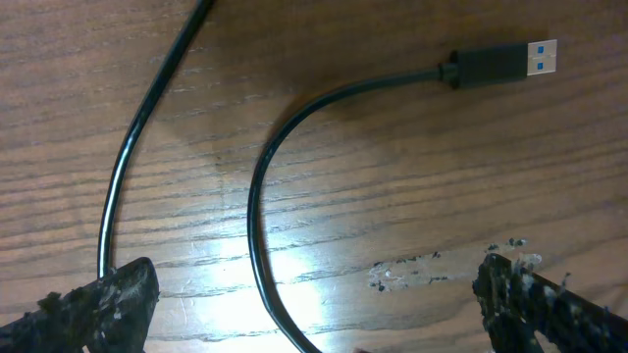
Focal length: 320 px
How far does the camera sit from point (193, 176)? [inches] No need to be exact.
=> Around 5 in.
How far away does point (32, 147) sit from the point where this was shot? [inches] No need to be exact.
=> Around 5 in.
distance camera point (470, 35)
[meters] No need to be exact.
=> Around 0.13 m.
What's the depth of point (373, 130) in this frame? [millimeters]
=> Around 135 mm.
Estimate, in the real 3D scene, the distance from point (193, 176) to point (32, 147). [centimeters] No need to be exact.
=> Around 7 cm.
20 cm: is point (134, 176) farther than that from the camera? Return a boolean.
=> False
